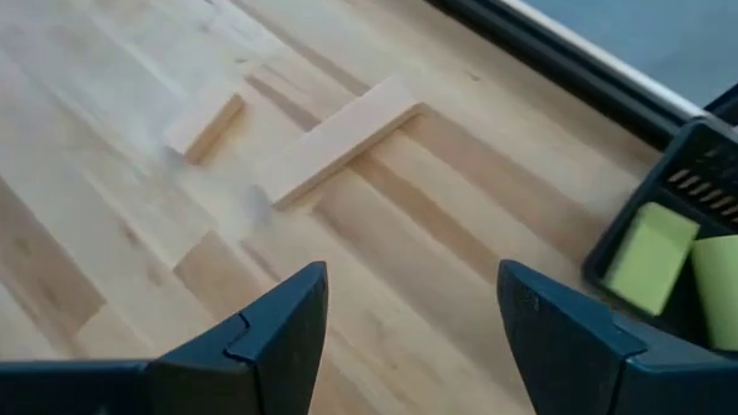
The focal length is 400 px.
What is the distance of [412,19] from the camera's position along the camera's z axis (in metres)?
0.312

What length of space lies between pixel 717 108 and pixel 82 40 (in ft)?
1.662

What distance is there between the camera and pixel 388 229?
0.269 meters

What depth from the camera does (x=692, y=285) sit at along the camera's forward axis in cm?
23.6

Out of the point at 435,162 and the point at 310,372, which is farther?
the point at 435,162

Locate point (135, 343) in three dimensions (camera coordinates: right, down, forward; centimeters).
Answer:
(-15.3, 9.0, 26.5)

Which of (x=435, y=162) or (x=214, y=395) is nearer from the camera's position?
(x=214, y=395)

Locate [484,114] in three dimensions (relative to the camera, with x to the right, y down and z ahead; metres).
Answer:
(0.083, -0.066, 0.284)

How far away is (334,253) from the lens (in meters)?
0.268

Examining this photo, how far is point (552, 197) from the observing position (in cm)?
26.3

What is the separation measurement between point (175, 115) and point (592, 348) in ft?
1.056

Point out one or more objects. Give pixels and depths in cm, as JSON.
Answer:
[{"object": "black bin", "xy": [718, 159], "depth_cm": 21.1}]

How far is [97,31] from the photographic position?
0.342m

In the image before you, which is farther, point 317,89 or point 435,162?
point 317,89

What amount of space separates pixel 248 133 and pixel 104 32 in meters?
0.168

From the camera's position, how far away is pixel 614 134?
0.882 feet

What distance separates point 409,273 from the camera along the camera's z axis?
25.9 cm

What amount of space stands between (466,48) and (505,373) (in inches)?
8.96
